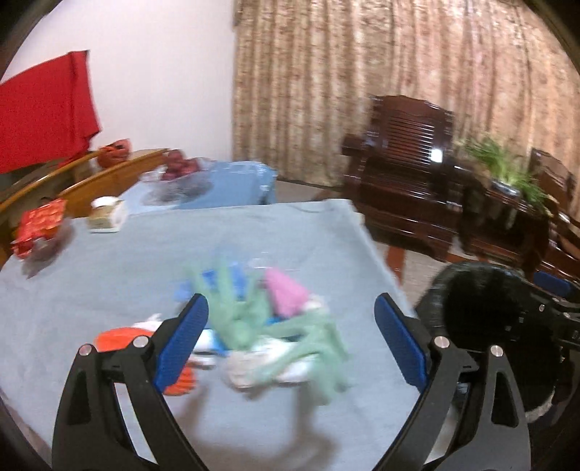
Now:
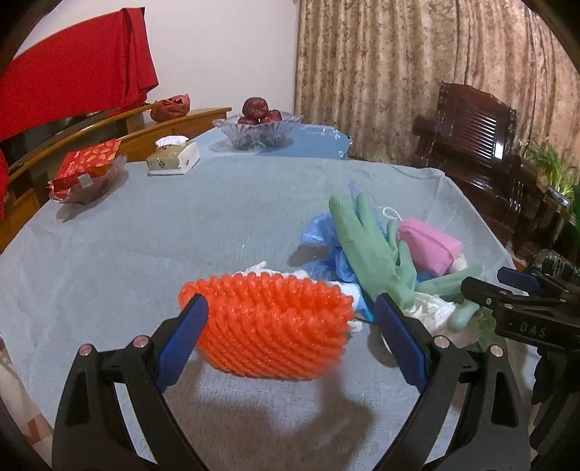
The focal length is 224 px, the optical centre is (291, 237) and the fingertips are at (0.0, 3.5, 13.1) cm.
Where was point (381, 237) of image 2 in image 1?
[230, 292]
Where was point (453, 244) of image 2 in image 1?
[301, 291]
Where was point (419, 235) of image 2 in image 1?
[275, 284]
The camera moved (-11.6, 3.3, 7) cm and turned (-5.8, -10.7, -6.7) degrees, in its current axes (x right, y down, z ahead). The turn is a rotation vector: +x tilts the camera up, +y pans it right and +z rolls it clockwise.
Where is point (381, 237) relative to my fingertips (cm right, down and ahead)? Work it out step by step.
Match in image 1: (230, 292)
Lens distortion: too large to triangulate
Depth by eye ≈ 20.5 cm
Right of the camera ≈ 8.7 cm
Down from the camera ≈ 0.0 cm
From the fingertips = (right, down, depth) - fingertips = (8.7, 0.0, 20.5) - (0.0, 3.5, 13.1) = (8.7, -3.5, 7.4) cm
Between the fingers? no
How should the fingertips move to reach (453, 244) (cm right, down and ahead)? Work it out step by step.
Match in image 1: (301, 291)
Lens distortion: too large to triangulate
Depth by eye ≈ 19.0 cm
Right of the camera ≈ 17.0 cm
Down from the camera ≈ 0.7 cm
From the fingertips = (right, down, depth) - fingertips = (17.0, 0.7, 19.0) - (0.0, 3.5, 13.1) = (17.0, -2.8, 5.9) cm
Between the fingers? no
